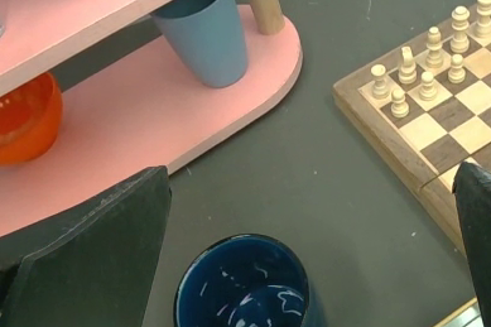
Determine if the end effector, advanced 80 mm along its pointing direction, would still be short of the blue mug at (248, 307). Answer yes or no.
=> No.
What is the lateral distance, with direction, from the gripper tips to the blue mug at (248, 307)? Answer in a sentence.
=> Compared with the fingertips, the blue mug at (248, 307) sits off to the side by 4.6 cm left.
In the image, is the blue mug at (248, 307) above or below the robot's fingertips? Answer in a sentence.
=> The blue mug at (248, 307) appears below the robot's fingertips in the image.
